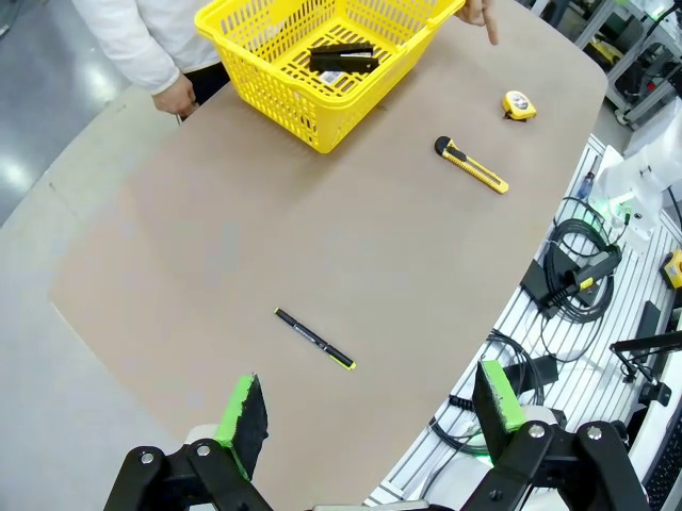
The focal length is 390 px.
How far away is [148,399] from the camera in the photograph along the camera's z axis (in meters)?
0.479

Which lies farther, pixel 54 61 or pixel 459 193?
pixel 54 61

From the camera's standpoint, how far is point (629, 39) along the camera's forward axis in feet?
5.454

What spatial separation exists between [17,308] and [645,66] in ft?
12.342

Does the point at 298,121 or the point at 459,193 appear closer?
the point at 298,121

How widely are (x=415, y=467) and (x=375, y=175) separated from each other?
1.694 ft

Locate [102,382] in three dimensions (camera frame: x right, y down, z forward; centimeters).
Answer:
(-93.2, 48.1, 126.3)

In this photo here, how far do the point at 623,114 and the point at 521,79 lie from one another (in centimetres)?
183.6

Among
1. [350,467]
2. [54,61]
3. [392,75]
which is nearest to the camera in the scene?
[350,467]

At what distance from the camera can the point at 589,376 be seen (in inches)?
27.60

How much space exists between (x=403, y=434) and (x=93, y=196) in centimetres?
161.3

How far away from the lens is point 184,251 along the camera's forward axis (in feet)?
1.752

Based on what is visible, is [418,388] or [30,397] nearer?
[418,388]

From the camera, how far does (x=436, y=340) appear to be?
0.540 m

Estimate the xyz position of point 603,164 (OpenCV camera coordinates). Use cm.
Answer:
(69.1, -25.1, 82.6)

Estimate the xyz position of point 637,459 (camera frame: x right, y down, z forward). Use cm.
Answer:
(66.9, 44.8, 59.4)

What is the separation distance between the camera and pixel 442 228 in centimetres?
58.2

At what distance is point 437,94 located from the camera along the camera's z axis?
2.123 feet

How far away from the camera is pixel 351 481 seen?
0.479 meters

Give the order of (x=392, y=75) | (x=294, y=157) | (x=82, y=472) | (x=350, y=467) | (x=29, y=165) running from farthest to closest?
(x=29, y=165) → (x=82, y=472) → (x=294, y=157) → (x=392, y=75) → (x=350, y=467)

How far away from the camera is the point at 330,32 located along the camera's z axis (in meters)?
0.653

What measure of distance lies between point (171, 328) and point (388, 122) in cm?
47.2

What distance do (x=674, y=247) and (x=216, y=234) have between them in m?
1.167
